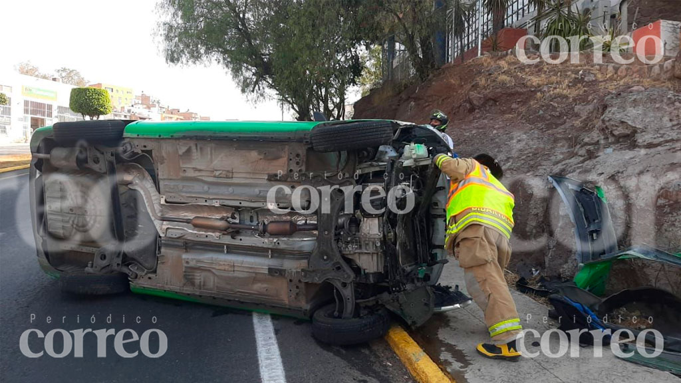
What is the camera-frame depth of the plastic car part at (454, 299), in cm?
416.4
